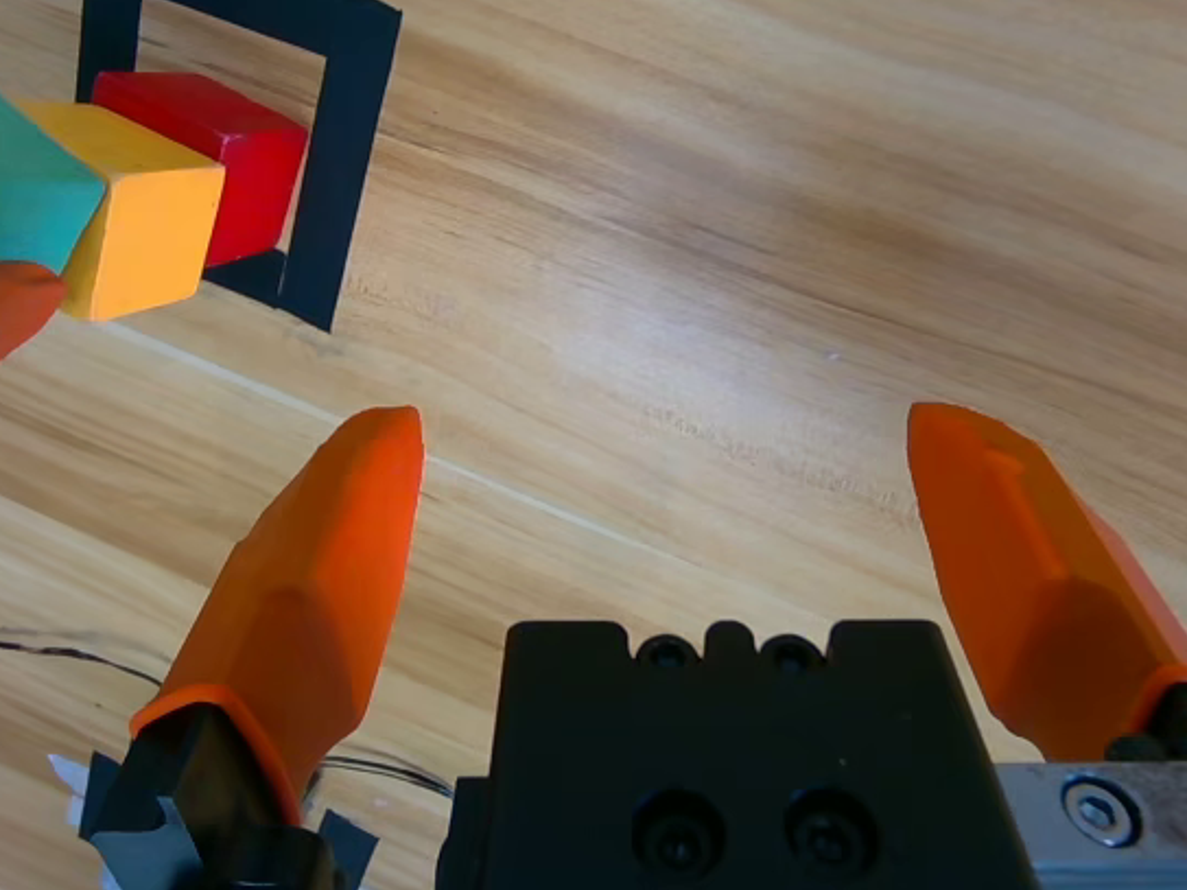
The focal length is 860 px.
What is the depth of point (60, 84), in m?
0.272
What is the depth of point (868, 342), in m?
0.245
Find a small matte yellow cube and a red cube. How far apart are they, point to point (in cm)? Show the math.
Small matte yellow cube: pixel (138, 259), depth ≈ 20.7 cm
Red cube: pixel (261, 145), depth ≈ 23.7 cm
Gap across the image ≈ 4.0 cm
Depth gap = 23.7 - 20.7 = 3.0 cm
Total distance = √(gap across the image² + depth gap²) = √(4.0² + 3.0²) = 5.0 cm
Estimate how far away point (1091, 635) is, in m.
0.097
